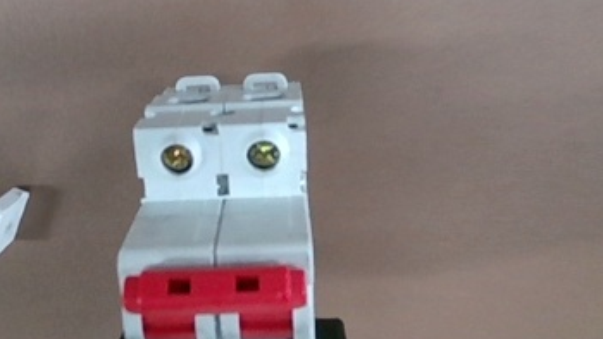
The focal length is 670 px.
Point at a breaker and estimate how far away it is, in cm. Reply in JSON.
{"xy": [214, 262], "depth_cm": 12.8}
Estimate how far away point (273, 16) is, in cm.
20.9
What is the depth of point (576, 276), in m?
0.223
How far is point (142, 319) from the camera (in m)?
0.126
